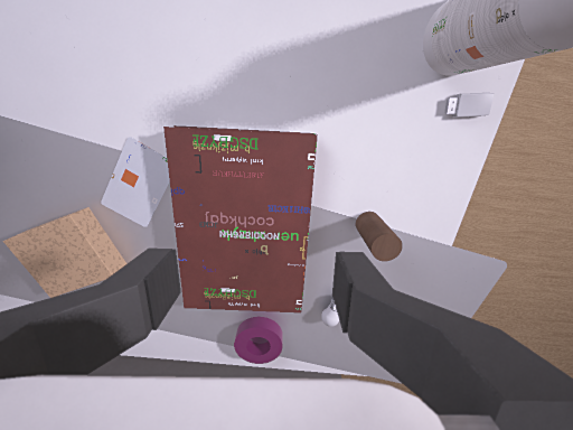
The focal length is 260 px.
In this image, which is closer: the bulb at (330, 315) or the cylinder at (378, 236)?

cylinder

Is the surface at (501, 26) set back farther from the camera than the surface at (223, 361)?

No

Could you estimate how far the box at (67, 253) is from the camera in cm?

27.9

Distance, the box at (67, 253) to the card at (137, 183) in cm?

10.7

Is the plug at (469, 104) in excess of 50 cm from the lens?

No

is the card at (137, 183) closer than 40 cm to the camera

Yes

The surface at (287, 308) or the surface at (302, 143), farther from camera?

surface at (287, 308)

